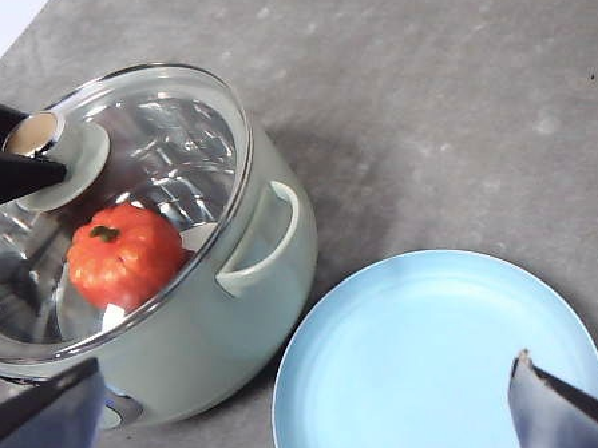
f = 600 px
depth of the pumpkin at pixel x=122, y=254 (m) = 0.404
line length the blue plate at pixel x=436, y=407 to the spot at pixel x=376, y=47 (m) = 0.359
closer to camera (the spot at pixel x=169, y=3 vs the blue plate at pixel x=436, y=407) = blue plate at pixel x=436, y=407
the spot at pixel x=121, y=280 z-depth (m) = 0.401
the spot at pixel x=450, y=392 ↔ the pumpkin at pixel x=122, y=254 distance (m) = 0.231
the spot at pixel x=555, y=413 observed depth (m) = 0.108
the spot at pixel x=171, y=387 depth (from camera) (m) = 0.364
